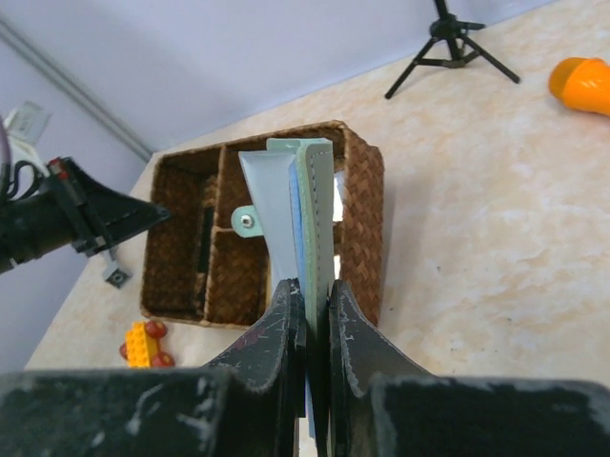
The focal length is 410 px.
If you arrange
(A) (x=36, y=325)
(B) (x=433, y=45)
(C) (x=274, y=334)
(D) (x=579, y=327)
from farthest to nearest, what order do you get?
(A) (x=36, y=325)
(B) (x=433, y=45)
(D) (x=579, y=327)
(C) (x=274, y=334)

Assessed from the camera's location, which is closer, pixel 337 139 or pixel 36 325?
pixel 337 139

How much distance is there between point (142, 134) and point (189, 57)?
0.293 m

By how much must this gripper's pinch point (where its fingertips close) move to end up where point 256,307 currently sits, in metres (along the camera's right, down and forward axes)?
(-0.057, 0.066, 0.310)

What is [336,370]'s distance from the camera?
0.072 meters

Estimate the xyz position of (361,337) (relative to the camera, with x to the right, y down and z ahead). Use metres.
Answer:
(0.013, 0.024, 0.090)

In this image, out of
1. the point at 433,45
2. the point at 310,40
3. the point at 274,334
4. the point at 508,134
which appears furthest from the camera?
the point at 310,40

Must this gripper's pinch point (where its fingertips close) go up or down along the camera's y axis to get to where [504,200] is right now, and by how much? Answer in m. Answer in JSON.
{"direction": "up", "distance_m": 0.049}

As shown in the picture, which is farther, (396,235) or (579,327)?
(396,235)

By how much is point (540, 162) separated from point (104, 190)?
44.9 cm

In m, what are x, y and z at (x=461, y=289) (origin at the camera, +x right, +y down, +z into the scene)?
(0.142, 0.056, 0.365)

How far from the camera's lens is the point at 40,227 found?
397 millimetres

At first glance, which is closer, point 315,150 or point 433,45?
point 315,150

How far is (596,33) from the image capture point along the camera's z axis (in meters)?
0.457

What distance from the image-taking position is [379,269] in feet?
1.314

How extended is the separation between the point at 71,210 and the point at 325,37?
48.8 cm

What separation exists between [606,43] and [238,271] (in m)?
0.482

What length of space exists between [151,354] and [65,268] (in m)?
0.461

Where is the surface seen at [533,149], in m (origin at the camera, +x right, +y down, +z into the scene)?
(0.236, -0.082, 0.411)

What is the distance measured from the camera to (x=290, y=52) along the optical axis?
28.75 inches

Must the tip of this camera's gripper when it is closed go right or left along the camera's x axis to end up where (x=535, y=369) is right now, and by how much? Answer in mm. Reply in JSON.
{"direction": "right", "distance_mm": 167}

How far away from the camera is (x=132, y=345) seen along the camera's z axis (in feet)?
1.786

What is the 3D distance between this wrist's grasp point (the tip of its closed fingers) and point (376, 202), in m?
0.269

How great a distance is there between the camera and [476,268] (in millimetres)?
370

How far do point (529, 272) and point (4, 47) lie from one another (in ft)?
3.313

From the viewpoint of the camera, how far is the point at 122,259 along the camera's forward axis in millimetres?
774

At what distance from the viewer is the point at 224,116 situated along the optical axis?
898mm
